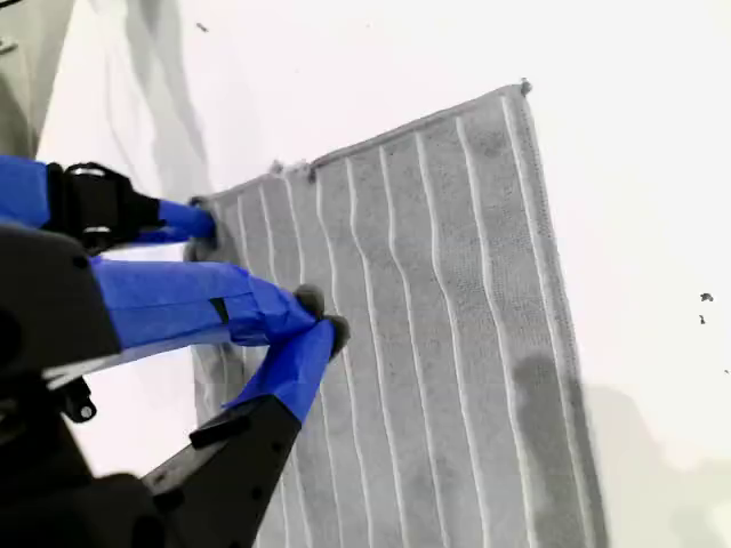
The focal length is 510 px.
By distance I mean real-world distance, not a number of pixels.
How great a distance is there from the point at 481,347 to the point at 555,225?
70 millimetres

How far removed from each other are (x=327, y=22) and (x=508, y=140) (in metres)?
0.14

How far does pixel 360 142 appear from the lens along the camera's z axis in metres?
0.30

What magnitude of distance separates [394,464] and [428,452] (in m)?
0.03

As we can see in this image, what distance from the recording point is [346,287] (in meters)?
0.32

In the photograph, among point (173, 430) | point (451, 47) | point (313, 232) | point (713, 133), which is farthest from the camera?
point (173, 430)

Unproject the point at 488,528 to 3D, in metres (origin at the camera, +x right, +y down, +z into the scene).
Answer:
(0.060, 0.129, 0.262)

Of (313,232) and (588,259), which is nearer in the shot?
(588,259)

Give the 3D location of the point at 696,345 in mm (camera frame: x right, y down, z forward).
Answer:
(127, 28, 201)

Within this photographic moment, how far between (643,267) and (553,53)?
0.328 feet

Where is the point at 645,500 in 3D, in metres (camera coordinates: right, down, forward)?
(0.115, 0.095, 0.215)

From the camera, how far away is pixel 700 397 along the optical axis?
0.20 metres

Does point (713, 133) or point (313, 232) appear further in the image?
point (313, 232)

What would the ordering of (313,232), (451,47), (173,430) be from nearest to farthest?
(451,47) < (313,232) < (173,430)

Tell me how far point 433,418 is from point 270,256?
159mm

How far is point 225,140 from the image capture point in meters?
0.39

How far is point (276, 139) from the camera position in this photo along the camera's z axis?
13.76 inches

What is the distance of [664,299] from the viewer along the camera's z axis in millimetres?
208

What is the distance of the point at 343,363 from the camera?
12.61 inches

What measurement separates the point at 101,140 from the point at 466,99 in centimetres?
41.3

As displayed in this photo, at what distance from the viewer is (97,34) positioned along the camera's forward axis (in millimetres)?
516

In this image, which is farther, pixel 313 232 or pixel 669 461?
pixel 313 232

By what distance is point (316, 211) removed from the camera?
0.33 m
